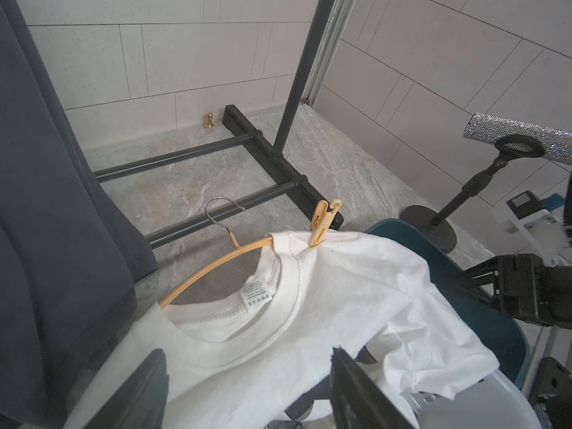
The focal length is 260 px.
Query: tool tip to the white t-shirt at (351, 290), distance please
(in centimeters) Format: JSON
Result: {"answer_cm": 21.8}
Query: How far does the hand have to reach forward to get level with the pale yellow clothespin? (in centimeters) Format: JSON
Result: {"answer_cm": 21.0}
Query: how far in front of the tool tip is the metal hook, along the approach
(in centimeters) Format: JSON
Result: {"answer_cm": 36.4}
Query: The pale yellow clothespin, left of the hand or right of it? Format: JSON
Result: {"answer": "right"}
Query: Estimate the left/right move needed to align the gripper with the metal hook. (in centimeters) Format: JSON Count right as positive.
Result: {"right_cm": -3.6}
